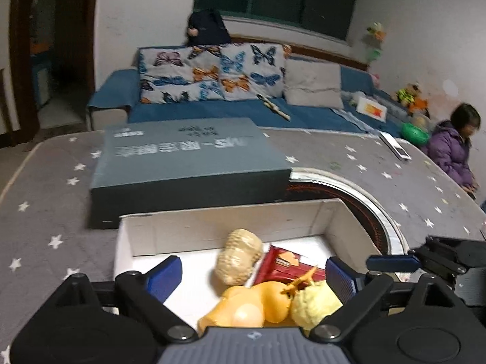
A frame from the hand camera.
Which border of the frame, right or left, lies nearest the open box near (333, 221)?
right
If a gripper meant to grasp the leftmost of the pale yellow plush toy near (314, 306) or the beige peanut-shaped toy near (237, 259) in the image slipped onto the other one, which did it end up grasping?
the pale yellow plush toy
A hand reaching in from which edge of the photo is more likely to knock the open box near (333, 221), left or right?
right
